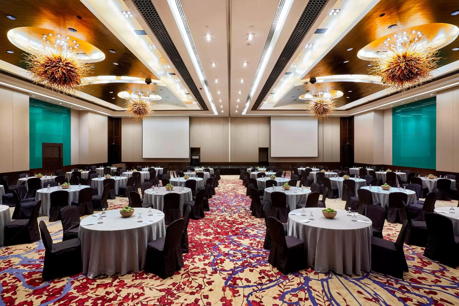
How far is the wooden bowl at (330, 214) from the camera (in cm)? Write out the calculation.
Edges: (321, 212), (336, 214)
Real size ≈ 26.5 cm
Size in the image = sqrt((336 - 321)^2 + (214 - 212)^2) = 15 px
Focal length ≈ 230 px
Depth = focal length * real size / size in the image = 230 * 26.5 / 15 = 406.3 cm
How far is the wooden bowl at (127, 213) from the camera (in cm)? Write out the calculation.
Edges: (119, 212), (134, 211)
Real size ≈ 26.3 cm
Size in the image = sqrt((134 - 119)^2 + (212 - 211)^2) = 15 px
Depth = focal length * real size / size in the image = 230 * 26.3 / 15 = 403.3 cm
